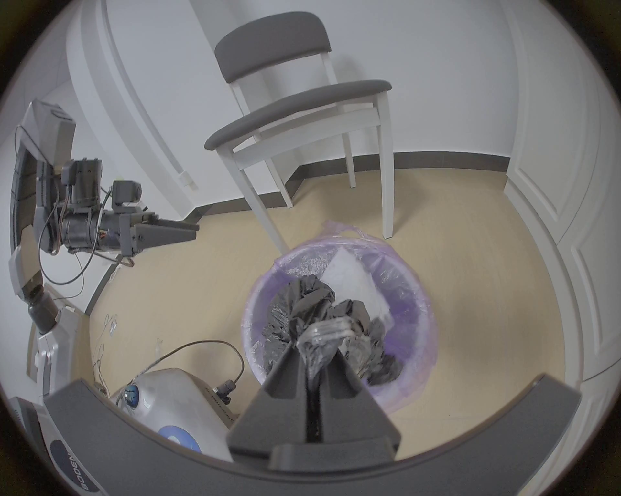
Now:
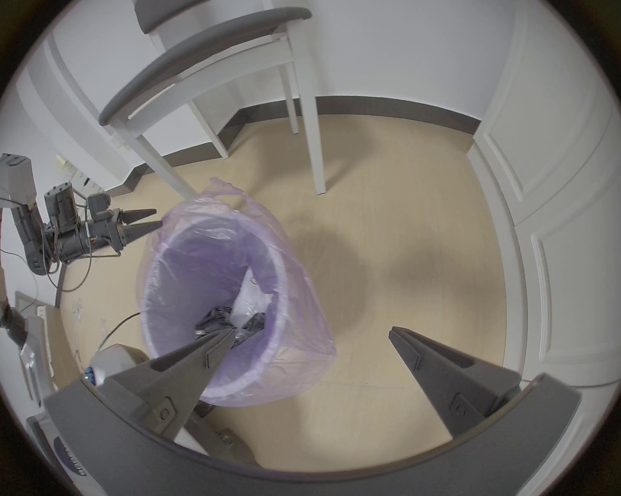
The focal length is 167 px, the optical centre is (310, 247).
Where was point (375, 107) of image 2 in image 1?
[418, 160]
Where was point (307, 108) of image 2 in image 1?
[385, 162]
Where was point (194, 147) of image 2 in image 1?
[264, 194]
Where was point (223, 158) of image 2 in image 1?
[288, 207]
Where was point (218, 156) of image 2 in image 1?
[284, 205]
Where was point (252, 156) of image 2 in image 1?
[315, 206]
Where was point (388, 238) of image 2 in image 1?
[454, 274]
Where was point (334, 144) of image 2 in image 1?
hidden
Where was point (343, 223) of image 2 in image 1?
[412, 263]
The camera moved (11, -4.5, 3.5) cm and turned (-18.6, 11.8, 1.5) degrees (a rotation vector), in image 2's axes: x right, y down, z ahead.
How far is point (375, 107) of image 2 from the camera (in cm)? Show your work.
Match in image 1: (418, 160)
Lens distortion: too large to triangulate
Depth ≈ 58.7 cm
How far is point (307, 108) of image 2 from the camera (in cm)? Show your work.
Match in image 1: (385, 162)
Lens distortion: too large to triangulate
Depth ≈ 25.5 cm
